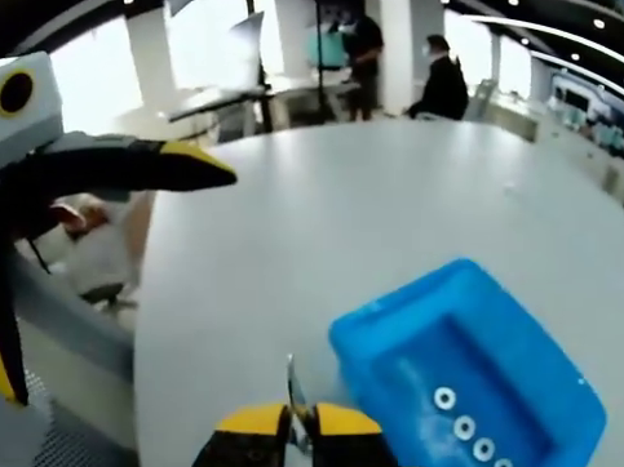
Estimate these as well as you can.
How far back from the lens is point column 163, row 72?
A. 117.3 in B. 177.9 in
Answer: A. 117.3 in
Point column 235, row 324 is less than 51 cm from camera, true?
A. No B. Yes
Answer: B. Yes
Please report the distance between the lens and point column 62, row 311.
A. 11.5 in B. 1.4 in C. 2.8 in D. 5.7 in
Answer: D. 5.7 in
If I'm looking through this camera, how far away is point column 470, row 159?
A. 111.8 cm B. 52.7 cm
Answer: B. 52.7 cm
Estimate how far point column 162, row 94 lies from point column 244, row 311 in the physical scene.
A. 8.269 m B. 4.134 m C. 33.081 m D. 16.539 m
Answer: B. 4.134 m
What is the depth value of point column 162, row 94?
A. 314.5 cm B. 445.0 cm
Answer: A. 314.5 cm
